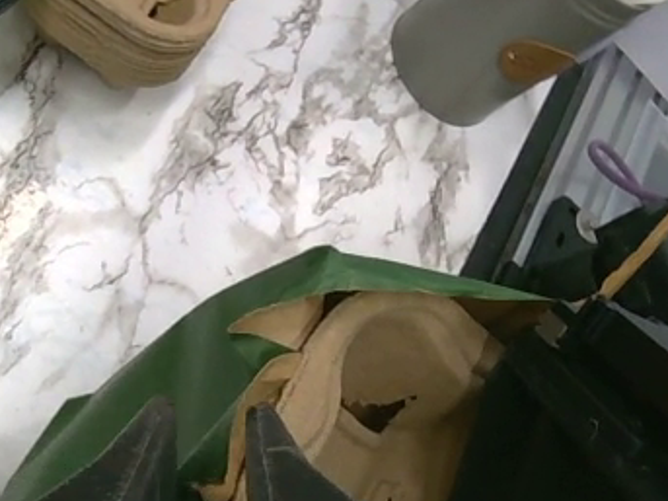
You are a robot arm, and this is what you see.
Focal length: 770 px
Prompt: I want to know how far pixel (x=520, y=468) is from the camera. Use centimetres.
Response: Approximately 19.9 cm.

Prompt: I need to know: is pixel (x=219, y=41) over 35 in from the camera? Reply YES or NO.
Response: NO.

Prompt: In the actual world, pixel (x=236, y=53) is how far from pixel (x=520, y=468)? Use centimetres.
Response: Estimated: 39.1 cm.

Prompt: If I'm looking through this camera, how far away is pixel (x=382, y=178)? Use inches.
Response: 22.0 in or so.

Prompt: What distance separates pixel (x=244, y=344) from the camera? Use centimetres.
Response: Maybe 19.0 cm.

